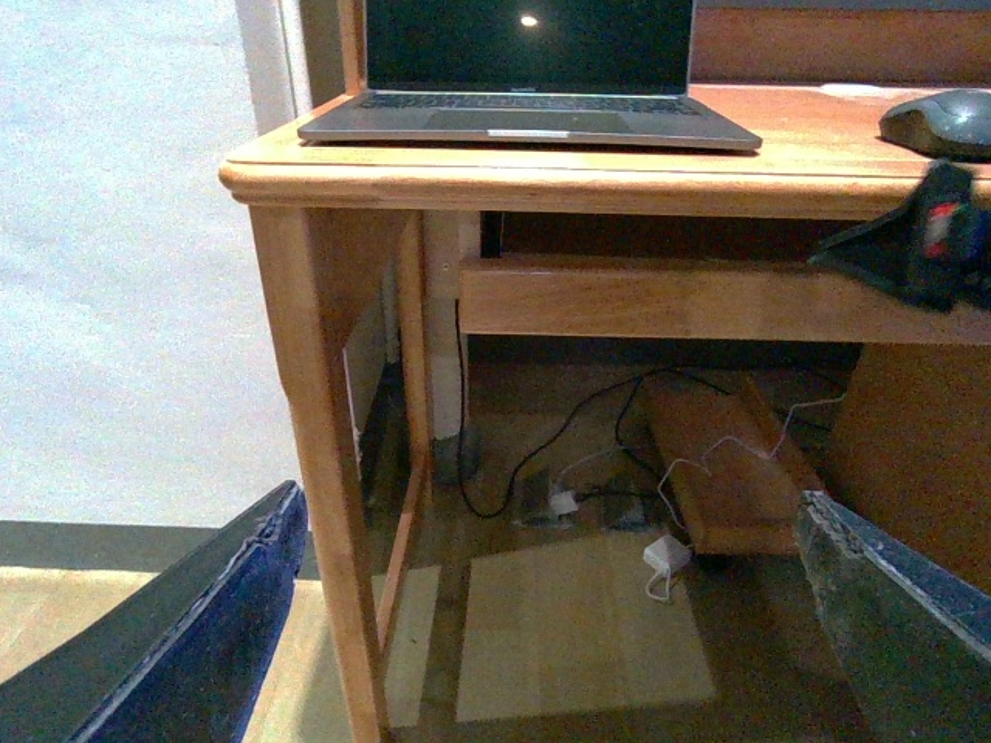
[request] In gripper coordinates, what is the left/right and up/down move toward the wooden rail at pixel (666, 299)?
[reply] It's 99 millimeters right and 80 millimeters down.
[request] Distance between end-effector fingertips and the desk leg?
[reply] Something like 411 millimeters.
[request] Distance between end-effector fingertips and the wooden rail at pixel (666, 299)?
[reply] Something like 309 millimeters.
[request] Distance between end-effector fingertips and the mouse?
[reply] Something like 443 millimeters.
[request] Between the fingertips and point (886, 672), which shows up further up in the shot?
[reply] In the shot, the fingertips appear further up.
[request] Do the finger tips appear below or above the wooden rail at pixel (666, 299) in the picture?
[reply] In the picture, the finger tips are below the wooden rail at pixel (666, 299).
